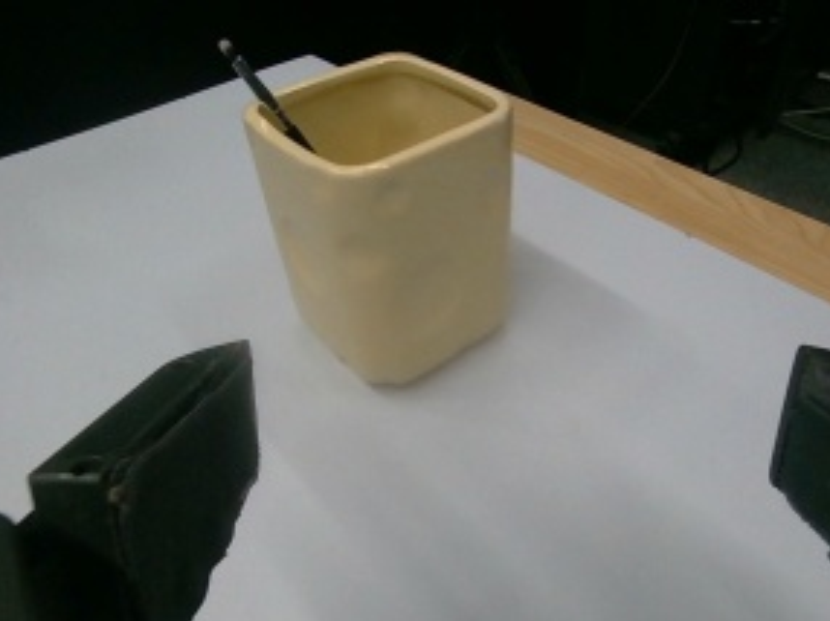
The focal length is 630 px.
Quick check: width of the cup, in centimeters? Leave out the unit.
9.9

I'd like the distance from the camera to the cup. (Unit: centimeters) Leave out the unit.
21.1

